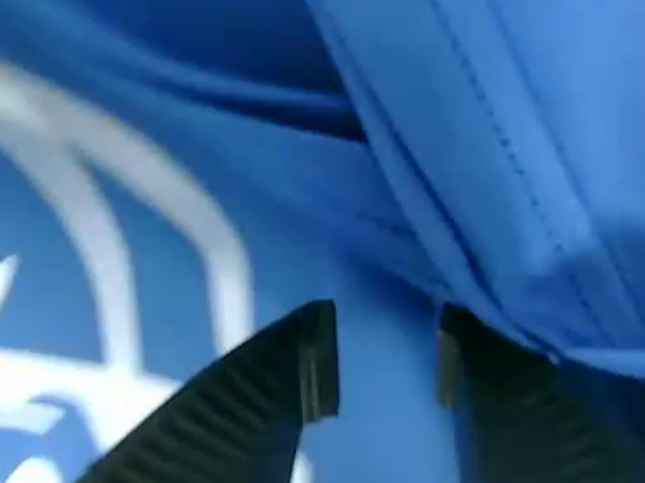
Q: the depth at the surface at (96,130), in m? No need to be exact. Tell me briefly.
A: Relative to the camera, the surface at (96,130) sits at a depth of 0.13 m.
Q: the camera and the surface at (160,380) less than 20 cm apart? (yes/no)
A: yes
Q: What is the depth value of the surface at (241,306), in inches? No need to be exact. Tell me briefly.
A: The camera sees the surface at (241,306) at a depth of 5 in.
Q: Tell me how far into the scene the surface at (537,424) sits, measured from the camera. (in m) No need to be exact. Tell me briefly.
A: Seen from the camera, the surface at (537,424) lies at a depth of 0.10 m.
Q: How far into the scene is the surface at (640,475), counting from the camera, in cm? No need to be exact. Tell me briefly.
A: The surface at (640,475) appears at a camera distance of 9 cm.
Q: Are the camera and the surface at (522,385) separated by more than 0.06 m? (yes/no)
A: yes
